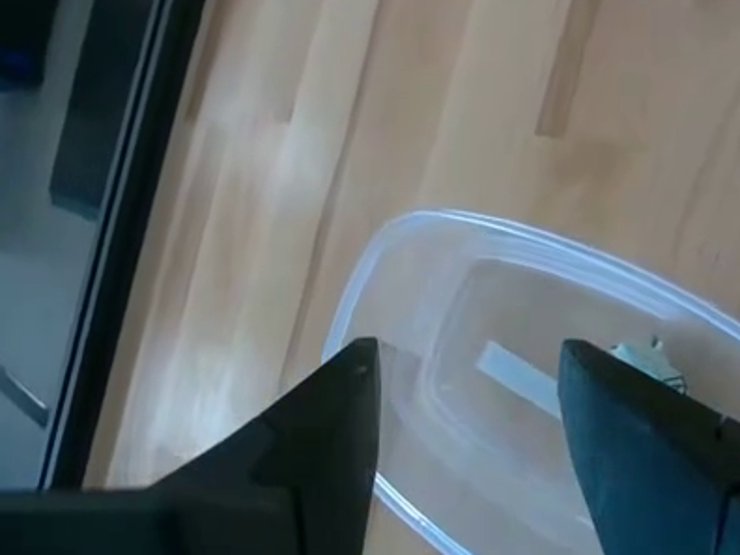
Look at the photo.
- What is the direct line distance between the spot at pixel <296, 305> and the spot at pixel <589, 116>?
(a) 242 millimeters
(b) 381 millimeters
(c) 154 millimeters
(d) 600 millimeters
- c
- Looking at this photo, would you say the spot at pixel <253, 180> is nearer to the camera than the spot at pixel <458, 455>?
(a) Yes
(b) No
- b
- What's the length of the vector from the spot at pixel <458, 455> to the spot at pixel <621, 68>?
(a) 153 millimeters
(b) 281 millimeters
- a
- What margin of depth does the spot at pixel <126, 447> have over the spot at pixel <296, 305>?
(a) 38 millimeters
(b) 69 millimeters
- b
